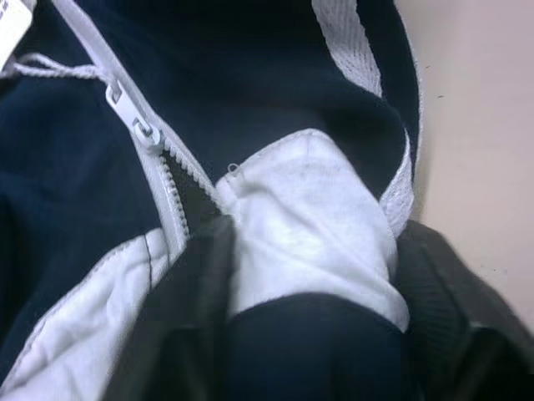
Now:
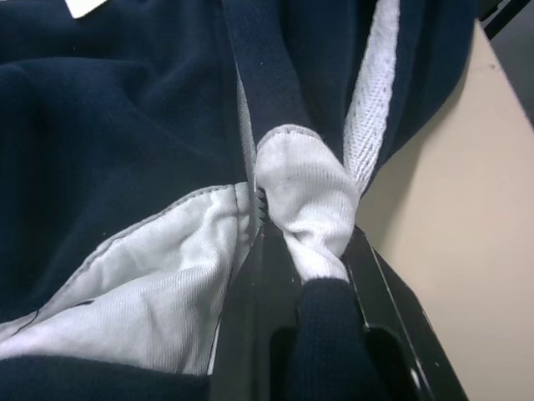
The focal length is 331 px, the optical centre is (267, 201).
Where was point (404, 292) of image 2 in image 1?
on the gripper
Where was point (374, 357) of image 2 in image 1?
on the gripper
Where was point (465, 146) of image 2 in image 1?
out of view
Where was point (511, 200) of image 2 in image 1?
out of view
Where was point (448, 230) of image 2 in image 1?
out of view
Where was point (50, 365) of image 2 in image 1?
out of view
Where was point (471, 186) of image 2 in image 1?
out of view
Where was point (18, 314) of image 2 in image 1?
out of view
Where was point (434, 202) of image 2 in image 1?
out of view
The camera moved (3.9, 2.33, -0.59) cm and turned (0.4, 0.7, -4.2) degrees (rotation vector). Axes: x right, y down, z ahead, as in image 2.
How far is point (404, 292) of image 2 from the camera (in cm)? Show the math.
In image 1: it moves with the camera, so can't triangulate
Depth by eye ≈ 6.4 cm
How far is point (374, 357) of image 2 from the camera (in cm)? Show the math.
In image 1: it moves with the camera, so can't triangulate
Depth by eye ≈ 6.0 cm
